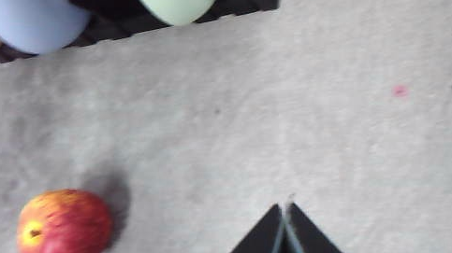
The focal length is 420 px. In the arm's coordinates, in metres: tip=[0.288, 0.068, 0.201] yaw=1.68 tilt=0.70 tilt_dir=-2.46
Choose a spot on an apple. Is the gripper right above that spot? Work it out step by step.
Apple: at (65, 225)
Where the gripper would land: (391, 218)
Gap right in the image ≈ -0.267 m
Gap up in the image ≈ -0.010 m
Image right, in the arm's axes = (cos(yaw), sin(yaw)) = (cos(1.68), sin(1.68)) = (-0.109, 0.994)
Image up, in the arm's axes = (-sin(yaw), cos(yaw)) = (-0.994, -0.109)
Move = gap right × image right + gap up × image up = -0.267 × (-0.109, 0.994) + (-0.010) × (-0.994, -0.109) = (0.039, -0.264) m
Goal = tip + move = (0.288, 0.068) + (0.039, -0.264) = (0.327, -0.196) m
Distance to move = √(0.039² + (-0.264)²) = 0.267 m
Lined up (within 0.02 m)? 0.267 ≥ 0.02, so no
